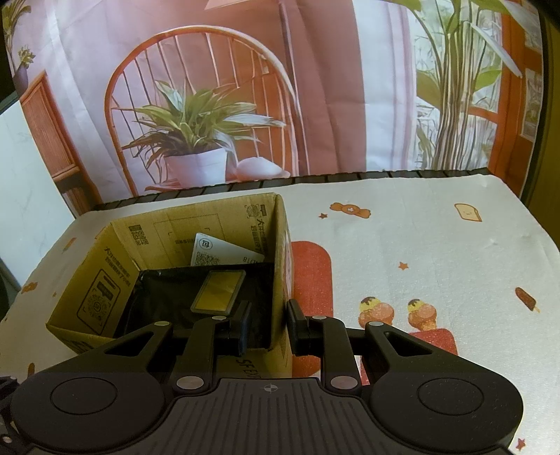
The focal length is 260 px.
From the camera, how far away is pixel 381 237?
1.044 feet

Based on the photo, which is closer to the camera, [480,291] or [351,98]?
[480,291]

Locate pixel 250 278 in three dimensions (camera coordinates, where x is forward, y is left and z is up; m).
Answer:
(0.253, 0.016, -0.032)

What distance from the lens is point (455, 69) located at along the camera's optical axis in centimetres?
27.9

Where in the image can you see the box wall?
[280, 280]

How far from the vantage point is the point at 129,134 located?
1.564ft

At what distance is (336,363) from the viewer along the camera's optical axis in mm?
65

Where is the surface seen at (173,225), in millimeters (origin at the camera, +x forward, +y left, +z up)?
(249, 93, 19)

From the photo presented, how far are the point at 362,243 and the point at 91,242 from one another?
505 millimetres

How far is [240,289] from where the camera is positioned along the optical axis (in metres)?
0.244

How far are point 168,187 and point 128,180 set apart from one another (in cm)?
11.6

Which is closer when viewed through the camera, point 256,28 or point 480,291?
point 480,291

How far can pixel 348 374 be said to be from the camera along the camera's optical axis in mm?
60

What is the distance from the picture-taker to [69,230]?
542mm

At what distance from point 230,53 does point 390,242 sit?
0.379 meters

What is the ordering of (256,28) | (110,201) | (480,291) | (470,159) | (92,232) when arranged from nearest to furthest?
(480,291), (256,28), (470,159), (92,232), (110,201)

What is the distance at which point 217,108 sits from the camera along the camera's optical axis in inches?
16.57

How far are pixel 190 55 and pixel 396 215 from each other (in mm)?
423
